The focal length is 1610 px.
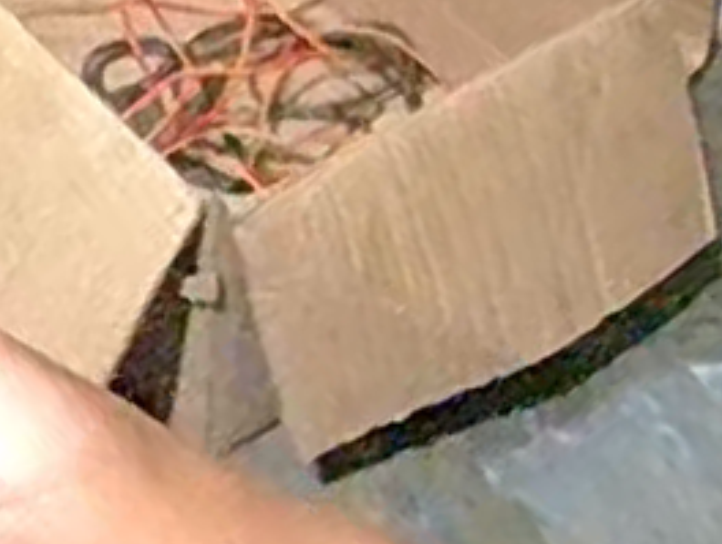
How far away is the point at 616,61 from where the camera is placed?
935 millimetres

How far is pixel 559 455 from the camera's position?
0.965 metres

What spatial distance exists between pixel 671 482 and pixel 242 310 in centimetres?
28.6

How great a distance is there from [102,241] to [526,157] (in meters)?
0.244

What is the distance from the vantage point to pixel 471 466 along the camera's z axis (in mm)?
958

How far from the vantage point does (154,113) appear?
111.8 cm

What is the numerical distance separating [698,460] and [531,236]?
17.4 cm

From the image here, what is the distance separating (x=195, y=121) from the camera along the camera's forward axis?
112.5cm

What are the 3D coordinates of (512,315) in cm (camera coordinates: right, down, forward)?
(8.7, 2.5, 92.0)

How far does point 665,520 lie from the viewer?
3.080 feet

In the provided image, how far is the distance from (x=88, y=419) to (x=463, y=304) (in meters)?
0.614

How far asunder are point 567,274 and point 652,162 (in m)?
0.094

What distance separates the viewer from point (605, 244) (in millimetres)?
964

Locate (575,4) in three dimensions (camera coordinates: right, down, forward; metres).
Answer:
(0.139, -0.173, 1.023)

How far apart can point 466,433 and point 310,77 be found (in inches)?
11.73

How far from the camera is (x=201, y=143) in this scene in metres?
1.117

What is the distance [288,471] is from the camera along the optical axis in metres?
0.941

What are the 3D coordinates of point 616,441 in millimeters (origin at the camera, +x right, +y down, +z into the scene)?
(154, 101, 972)
